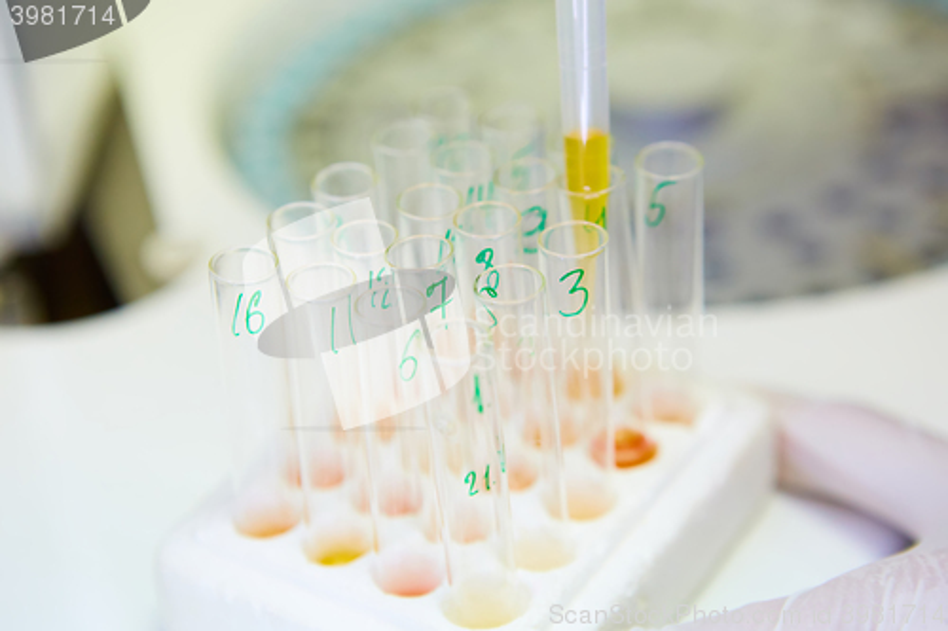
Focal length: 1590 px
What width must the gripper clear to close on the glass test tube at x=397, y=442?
around 0.4 inches
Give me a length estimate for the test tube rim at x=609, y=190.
around 0.5 inches
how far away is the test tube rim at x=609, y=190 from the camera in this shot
around 11.9 inches
